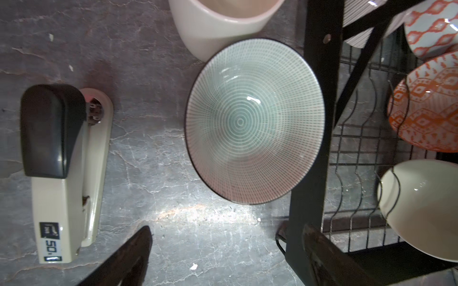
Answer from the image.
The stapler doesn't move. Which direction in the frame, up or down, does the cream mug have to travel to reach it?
down

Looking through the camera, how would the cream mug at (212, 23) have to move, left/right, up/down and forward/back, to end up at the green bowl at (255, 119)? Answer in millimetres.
right by 39 mm, then down by 45 mm, then forward by 74 mm

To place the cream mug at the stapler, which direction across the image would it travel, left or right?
left

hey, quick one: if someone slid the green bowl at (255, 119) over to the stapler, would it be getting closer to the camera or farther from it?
closer

